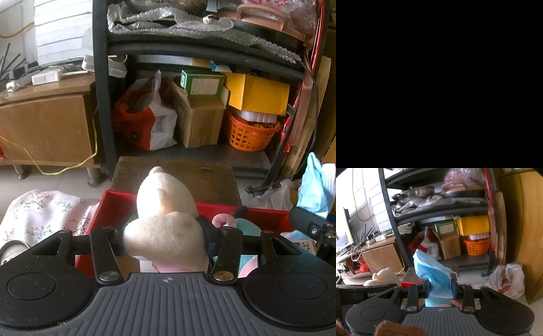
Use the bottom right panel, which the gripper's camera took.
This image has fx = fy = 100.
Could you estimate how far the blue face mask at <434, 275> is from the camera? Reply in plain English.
The blue face mask at <434, 275> is at a depth of 4.9 in.
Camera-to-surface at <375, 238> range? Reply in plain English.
The surface at <375, 238> sits 25.5 in from the camera.
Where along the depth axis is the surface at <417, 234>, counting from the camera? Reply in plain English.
The surface at <417, 234> has a depth from the camera of 28.5 in.
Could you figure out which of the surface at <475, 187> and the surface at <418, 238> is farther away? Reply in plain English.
For the surface at <475, 187> versus the surface at <418, 238>, the deeper object is the surface at <418, 238>.
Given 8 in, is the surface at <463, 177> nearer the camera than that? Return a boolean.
False
